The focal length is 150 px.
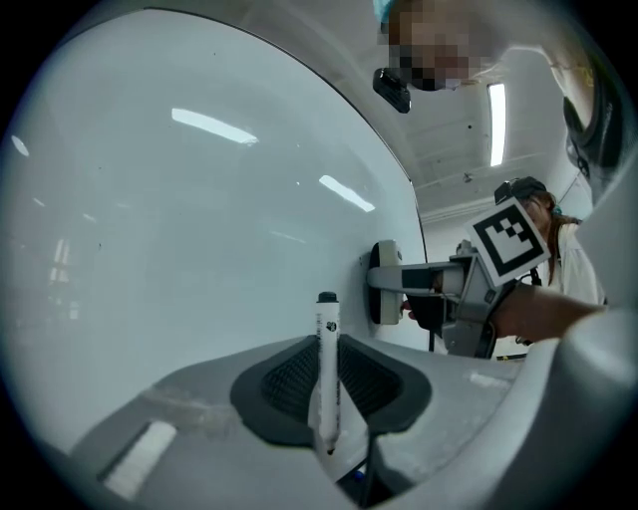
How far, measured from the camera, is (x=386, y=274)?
15.7 centimetres

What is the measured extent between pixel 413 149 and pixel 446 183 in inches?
44.24

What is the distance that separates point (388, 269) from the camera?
158mm

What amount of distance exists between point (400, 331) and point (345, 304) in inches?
7.52

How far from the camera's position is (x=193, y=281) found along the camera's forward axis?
0.261 ft

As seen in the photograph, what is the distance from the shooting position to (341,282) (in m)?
0.173

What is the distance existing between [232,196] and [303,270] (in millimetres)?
89

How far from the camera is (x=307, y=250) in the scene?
0.488 ft

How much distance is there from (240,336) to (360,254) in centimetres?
17.4

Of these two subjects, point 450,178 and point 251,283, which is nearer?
point 251,283

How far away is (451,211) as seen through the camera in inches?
101.67

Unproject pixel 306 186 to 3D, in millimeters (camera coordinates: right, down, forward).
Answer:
(-17, -81, 165)

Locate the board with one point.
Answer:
(179, 229)

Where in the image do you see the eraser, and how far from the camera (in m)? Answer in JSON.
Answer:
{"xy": [389, 310], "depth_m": 0.163}

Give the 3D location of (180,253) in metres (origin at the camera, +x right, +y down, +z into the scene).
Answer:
(-0.090, -0.002, 0.076)

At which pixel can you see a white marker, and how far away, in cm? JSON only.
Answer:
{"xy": [325, 368], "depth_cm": 9.7}

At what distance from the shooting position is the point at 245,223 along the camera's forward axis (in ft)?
0.365

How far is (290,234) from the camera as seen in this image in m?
0.138

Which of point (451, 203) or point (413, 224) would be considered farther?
point (451, 203)
